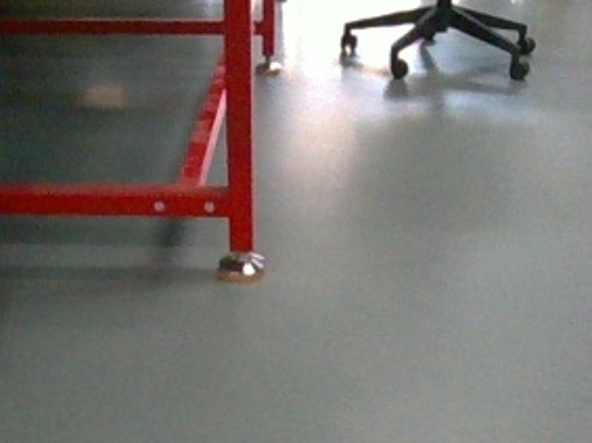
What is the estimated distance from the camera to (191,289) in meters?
1.383

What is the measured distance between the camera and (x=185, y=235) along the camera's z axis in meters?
1.583

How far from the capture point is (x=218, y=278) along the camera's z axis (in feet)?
4.653

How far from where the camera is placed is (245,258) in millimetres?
1418

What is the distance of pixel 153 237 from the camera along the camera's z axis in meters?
1.570
